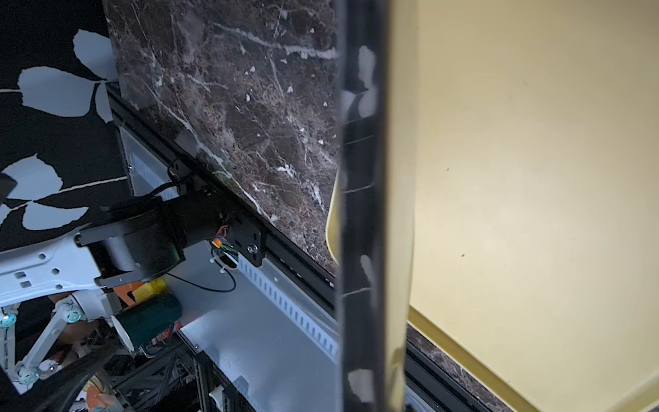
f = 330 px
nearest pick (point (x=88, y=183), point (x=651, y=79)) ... point (x=651, y=79)
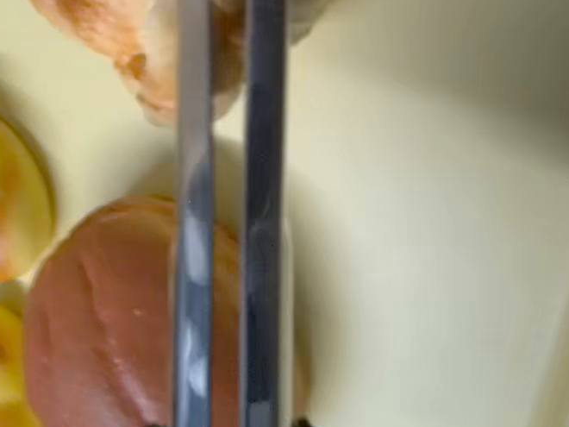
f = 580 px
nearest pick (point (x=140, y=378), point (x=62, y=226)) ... point (x=140, y=378)
